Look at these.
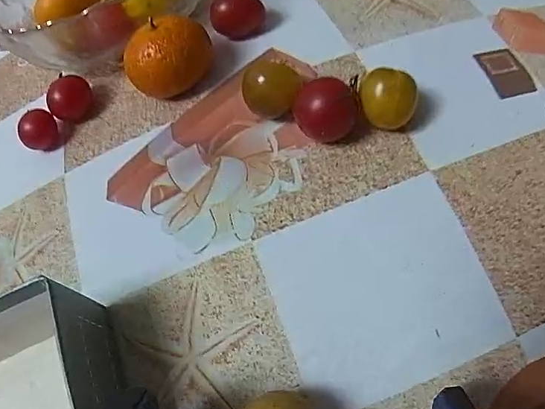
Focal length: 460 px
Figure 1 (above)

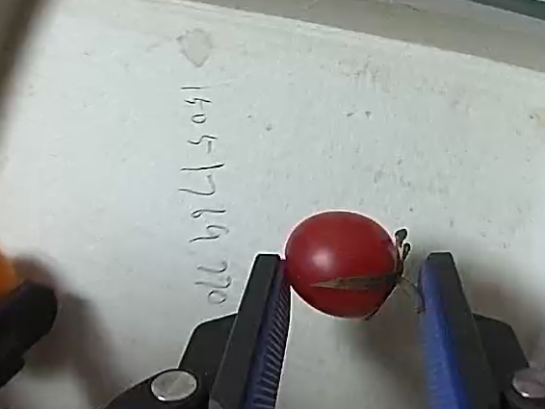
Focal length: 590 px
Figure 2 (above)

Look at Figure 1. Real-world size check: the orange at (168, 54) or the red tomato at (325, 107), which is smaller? the red tomato
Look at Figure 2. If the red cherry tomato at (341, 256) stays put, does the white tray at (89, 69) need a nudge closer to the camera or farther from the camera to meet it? closer
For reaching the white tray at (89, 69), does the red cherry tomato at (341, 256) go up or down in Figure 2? up
